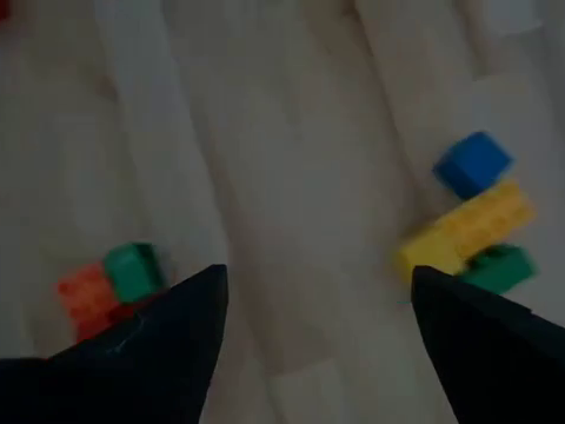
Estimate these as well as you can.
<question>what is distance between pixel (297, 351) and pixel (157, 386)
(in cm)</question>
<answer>20.3 cm</answer>
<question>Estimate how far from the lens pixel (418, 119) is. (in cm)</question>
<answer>27.4 cm</answer>
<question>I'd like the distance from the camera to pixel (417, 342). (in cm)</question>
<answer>25.7 cm</answer>
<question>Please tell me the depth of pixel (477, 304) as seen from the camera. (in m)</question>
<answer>0.078 m</answer>
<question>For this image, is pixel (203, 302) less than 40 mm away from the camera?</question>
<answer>no</answer>
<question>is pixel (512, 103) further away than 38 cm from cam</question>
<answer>no</answer>
